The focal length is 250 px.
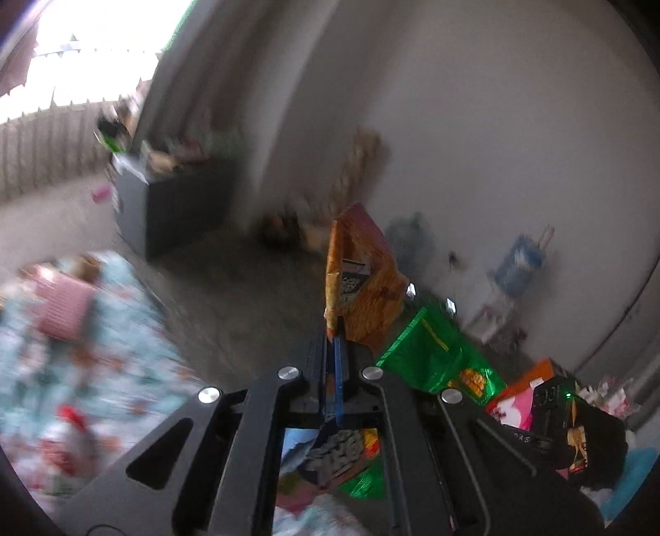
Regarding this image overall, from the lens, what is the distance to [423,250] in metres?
1.732

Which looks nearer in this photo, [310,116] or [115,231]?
[115,231]

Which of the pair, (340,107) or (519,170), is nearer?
(519,170)

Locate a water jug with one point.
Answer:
(519, 264)

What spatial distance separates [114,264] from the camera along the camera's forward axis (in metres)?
0.330

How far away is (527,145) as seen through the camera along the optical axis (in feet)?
3.869

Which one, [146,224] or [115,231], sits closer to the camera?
[146,224]

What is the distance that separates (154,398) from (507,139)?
196.0cm

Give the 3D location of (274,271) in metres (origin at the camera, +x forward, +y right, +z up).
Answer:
(1.316, -0.300, -0.042)

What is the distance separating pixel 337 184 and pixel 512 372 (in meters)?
1.816

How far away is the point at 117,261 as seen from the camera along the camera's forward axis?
33.9cm

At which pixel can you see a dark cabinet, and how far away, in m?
(173, 206), 0.967 m

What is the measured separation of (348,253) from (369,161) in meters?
1.590

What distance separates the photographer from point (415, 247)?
1537mm

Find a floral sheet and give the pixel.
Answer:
[82, 371]

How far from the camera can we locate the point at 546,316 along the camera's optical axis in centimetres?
144.6

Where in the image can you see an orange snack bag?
(363, 280)

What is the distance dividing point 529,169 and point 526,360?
1499mm

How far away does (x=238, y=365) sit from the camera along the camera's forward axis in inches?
31.79

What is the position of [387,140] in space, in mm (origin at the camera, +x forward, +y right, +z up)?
(1558, 378, 834)

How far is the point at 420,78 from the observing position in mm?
1297

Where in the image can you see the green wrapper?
[437, 354]
